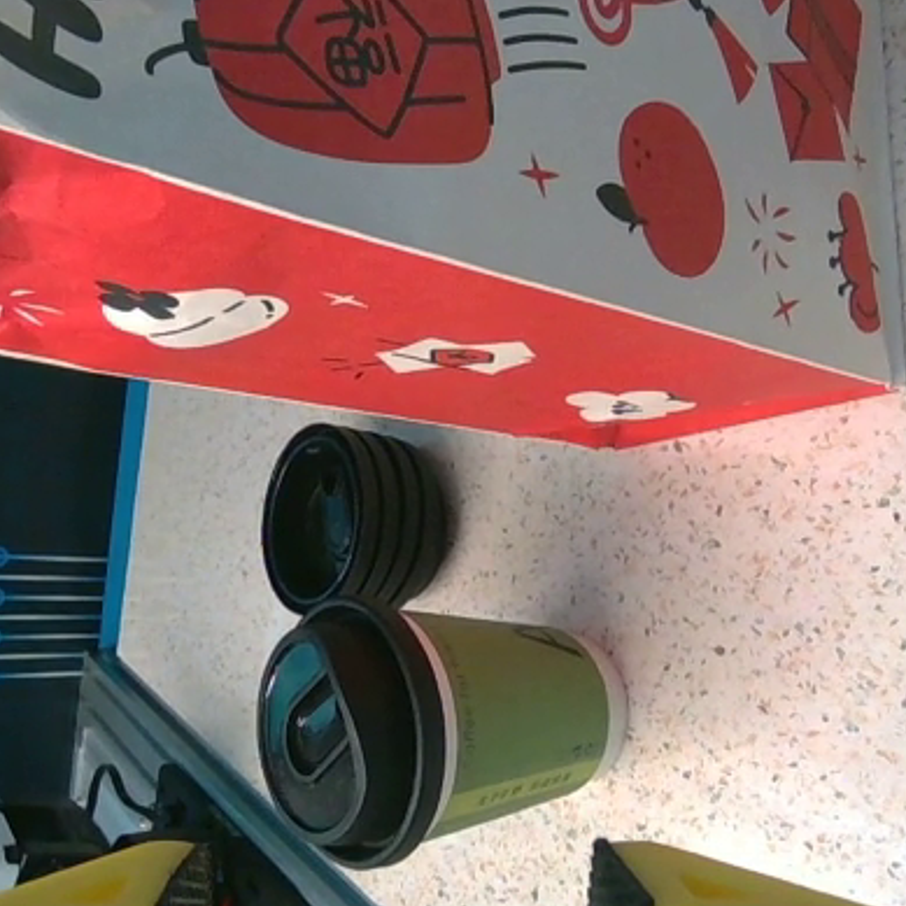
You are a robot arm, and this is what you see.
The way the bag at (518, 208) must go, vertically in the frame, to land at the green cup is down.
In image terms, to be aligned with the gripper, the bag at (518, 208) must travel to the left.
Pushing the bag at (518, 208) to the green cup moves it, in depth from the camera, farther
